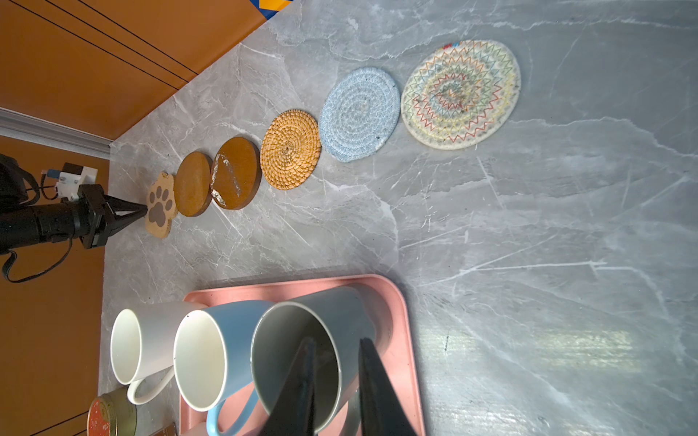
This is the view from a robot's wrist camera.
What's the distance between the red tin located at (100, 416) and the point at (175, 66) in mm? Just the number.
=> 644
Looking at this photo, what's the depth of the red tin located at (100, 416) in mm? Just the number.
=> 451
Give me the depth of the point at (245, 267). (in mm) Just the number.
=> 364
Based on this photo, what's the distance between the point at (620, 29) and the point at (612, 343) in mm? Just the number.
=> 227
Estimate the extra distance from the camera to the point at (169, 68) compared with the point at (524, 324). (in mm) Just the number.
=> 298
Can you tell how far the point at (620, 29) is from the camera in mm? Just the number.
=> 193
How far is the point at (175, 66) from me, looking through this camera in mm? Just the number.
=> 500
